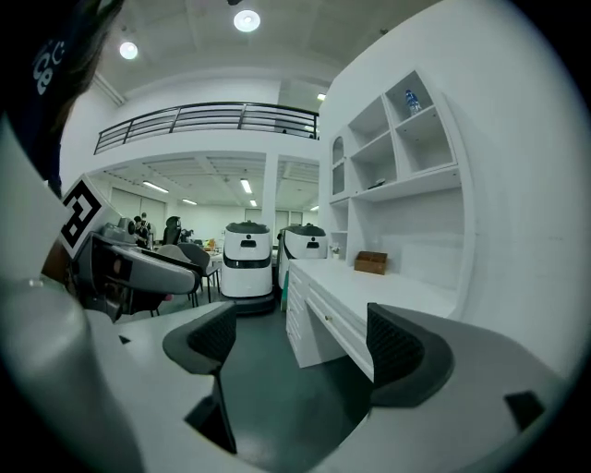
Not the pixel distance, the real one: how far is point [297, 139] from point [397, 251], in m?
I'd say 2.46 meters.
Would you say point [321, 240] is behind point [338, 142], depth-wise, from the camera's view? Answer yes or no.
Yes.
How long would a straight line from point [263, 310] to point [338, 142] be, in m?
Straight line: 1.87 meters.
